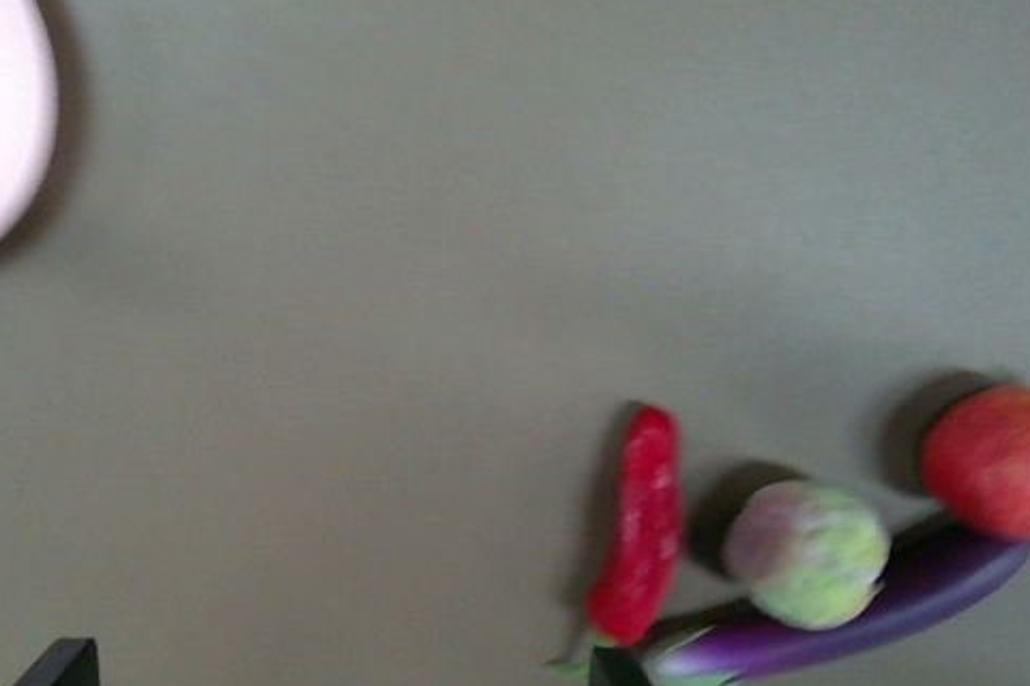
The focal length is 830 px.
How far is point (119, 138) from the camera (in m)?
0.423
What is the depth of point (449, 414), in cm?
46.5
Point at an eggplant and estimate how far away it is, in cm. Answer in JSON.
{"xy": [960, 564], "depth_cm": 45.5}
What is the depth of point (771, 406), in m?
0.461
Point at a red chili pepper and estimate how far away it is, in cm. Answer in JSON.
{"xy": [627, 597], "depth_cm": 45.5}
